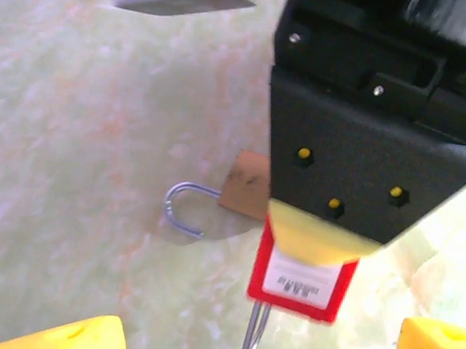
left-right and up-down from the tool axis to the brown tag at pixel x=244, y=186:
left 1.3 centimetres and down 4.9 centimetres
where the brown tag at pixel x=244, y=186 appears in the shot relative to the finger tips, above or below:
above
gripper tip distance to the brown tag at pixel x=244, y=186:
17.5 centimetres
